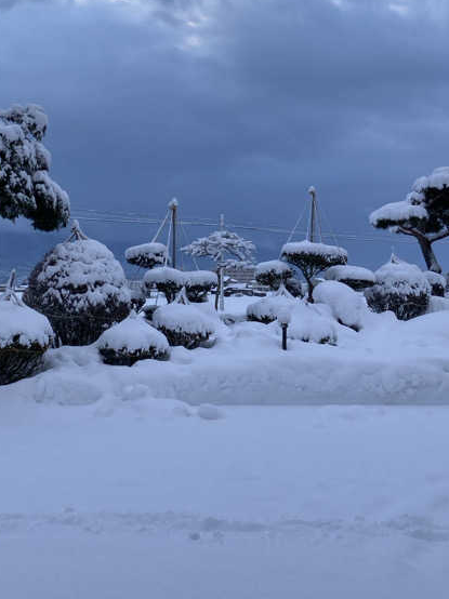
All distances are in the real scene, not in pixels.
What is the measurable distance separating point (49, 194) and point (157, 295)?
41.2 feet

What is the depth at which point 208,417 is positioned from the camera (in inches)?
240

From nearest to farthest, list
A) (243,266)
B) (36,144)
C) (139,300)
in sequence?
(36,144)
(139,300)
(243,266)

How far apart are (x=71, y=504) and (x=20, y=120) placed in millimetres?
6144

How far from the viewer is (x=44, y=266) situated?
353 inches

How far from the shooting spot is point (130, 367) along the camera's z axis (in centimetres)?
735

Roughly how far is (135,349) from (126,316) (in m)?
1.25

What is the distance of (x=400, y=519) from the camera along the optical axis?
3630mm

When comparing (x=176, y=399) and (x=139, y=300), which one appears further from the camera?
(x=139, y=300)

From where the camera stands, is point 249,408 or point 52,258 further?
point 52,258

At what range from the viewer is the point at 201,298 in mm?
14638

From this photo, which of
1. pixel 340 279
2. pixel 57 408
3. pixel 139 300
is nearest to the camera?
pixel 57 408

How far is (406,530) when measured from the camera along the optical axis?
11.6ft

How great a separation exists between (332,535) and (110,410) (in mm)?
3073

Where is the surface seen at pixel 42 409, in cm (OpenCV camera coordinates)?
(-167, 101, 623)

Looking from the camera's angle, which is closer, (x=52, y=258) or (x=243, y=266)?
(x=52, y=258)

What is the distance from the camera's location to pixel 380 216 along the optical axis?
16.3 meters

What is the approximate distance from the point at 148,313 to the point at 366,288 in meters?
5.25

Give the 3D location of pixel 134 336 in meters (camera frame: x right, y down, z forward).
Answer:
(-1.06, 0.44, 7.97)

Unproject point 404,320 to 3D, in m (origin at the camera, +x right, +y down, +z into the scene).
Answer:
(3.42, 0.39, 13.37)

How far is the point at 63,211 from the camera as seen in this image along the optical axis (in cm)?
863

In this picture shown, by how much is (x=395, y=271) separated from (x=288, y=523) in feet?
34.7

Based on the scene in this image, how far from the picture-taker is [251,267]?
26.2m
